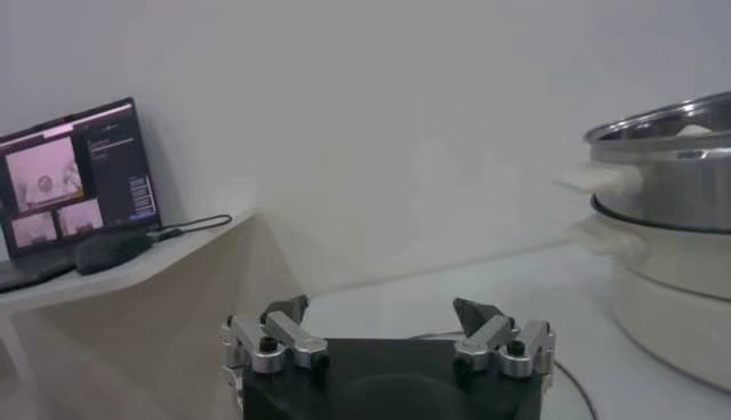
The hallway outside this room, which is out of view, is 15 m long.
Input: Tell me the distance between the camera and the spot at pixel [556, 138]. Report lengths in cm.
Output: about 63.5 cm
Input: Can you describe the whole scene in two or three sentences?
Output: A laptop with its screen on sits on a pale shelf at the left, beside a dark rounded object with a cable. At the right, a stacked pot with a metallic upper tier stands on a white surface against a plain wall. A black gripper with two metal-linked fingers reaches in from the bottom edge.
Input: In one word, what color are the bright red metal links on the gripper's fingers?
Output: Silver
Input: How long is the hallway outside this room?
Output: 15 m long
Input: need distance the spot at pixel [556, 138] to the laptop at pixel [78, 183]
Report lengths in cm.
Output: about 89.2 cm
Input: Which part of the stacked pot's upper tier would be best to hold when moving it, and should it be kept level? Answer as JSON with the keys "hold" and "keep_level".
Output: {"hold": "side handle", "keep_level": true}
